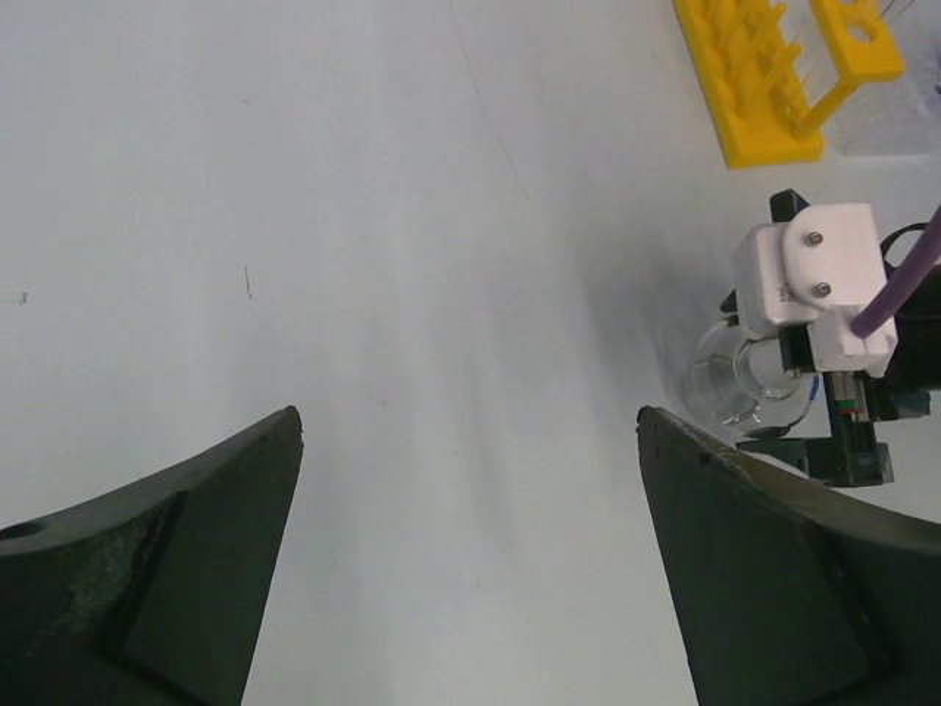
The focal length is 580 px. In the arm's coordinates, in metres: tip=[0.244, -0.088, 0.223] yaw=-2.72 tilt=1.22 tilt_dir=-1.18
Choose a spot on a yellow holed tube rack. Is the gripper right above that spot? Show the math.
Yellow holed tube rack: at (766, 121)
Going straight down, the gripper lands at: (444, 502)
Error right in the image ≈ 0.244 m
Error up in the image ≈ 0.285 m
Image right, in the arm's axes = (cos(yaw), sin(yaw)) = (cos(-2.72), sin(-2.72)) = (-0.912, -0.409)
Image up, in the arm's axes = (-sin(yaw), cos(yaw)) = (0.409, -0.912)
Move = error right × image right + error up × image up = 0.244 × (-0.912, -0.409) + 0.285 × (0.409, -0.912) = (-0.106, -0.360) m
New position = tip + move = (0.244, -0.088) + (-0.106, -0.360) = (0.138, -0.448) m
Distance to move = √((-0.106)² + (-0.360)²) = 0.375 m
Lined up (within 0.02 m)? 0.375 ≥ 0.02, so no
